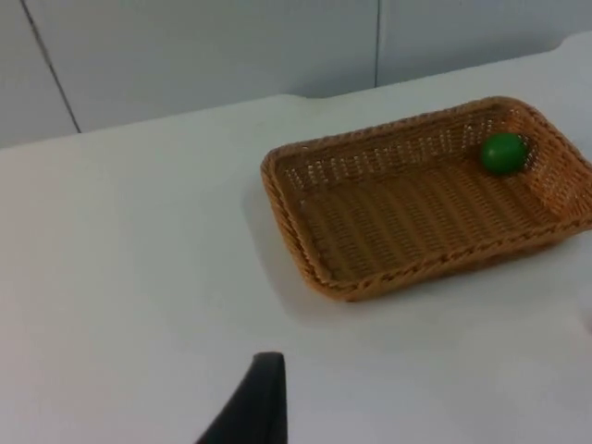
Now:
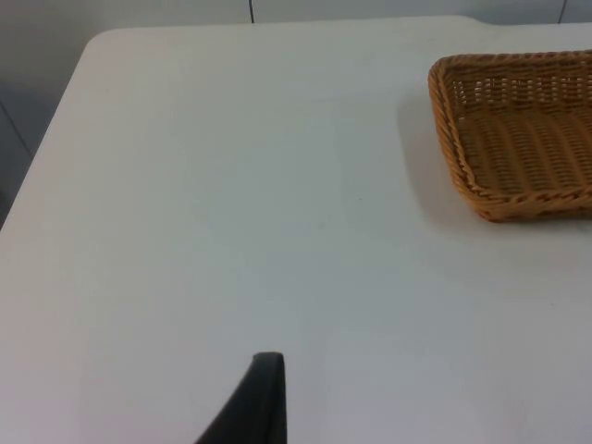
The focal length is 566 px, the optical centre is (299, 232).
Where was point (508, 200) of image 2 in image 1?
[356, 287]
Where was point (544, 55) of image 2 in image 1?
[362, 131]
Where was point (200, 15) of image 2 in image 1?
[18, 135]
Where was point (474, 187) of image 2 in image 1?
[322, 280]
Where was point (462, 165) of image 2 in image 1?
[307, 259]
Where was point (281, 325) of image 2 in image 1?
out of view
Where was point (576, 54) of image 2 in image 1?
[391, 125]
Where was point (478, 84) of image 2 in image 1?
[310, 168]
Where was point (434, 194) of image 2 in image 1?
[291, 286]
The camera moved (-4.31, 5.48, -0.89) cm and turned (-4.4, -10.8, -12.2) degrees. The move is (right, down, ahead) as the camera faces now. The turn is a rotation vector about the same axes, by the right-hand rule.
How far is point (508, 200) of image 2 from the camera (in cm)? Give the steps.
Match in image 1: (356, 287)
Lens distortion: small
Without the rotation = (356, 287) rotated by (4.4, 10.8, 12.2) degrees = (457, 267)
Shift in y = 267 - 200 = 67 px
Pixels from centre = 267 - 232 = 35 px
Depth = (focal length × move down - pixels from centre × move ahead) / shift = (566 × 5.48 - 35 × (-0.89)) / 67 = (3101.68 - (-31.15)) / 67 = 3132.83 / 67 = 46.8 cm
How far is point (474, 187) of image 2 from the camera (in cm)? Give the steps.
Match in image 1: (322, 280)
Lens distortion: small
Without the rotation = (322, 280) rotated by (4.4, 10.8, 12.2) degrees = (424, 253)
Shift in y = 253 - 187 = 66 px
Pixels from centre = 253 - 232 = 21 px
Depth = (focal length × move down - pixels from centre × move ahead) / shift = (566 × 5.48 - 21 × (-0.89)) / 66 = (3101.68 - (-18.69)) / 66 = 3120.37 / 66 = 47.3 cm
